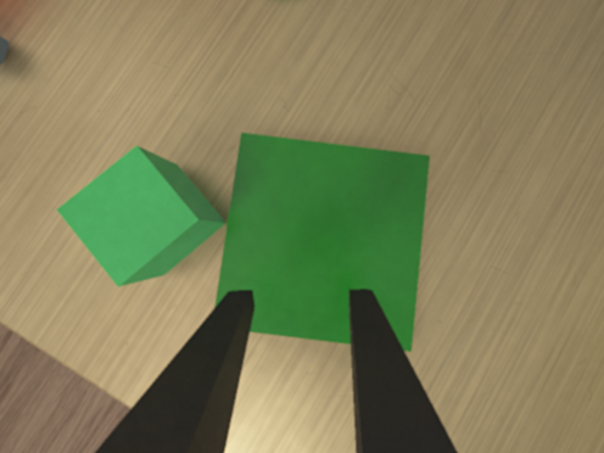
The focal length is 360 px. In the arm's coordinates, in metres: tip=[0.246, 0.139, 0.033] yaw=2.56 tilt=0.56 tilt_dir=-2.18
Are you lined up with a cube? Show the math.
Cube: at (140, 217)
Spot straight below the gripper: (305, 286)
Error right in the image ≈ -0.047 m
Error up in the image ≈ 0.024 m
Image right, in the arm's axes = (cos(yaw), sin(yaw)) = (cos(2.56), sin(2.56)) = (-0.836, 0.549)
Image up, in the arm's axes = (-sin(yaw), cos(yaw)) = (-0.549, -0.836)
Move = error right × image right + error up × image up = -0.047 × (-0.836, 0.549) + 0.024 × (-0.549, -0.836) = (0.026, -0.046) m
Goal = tip + move = (0.246, 0.139) + (0.026, -0.046) = (0.272, 0.093) m
Length of the move = √(0.026² + (-0.046)²) = 0.053 m
Lined up (within 0.02 m)? 0.053 ≥ 0.02, so no
